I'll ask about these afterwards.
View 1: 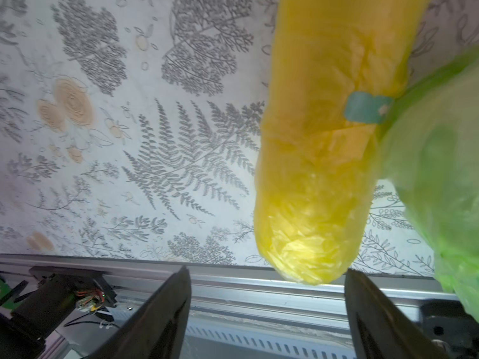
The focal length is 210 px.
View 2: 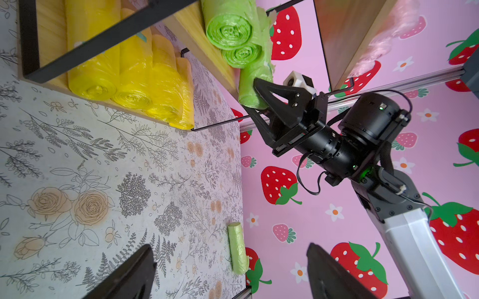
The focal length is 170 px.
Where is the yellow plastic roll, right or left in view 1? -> right
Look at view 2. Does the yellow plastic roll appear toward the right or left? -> left
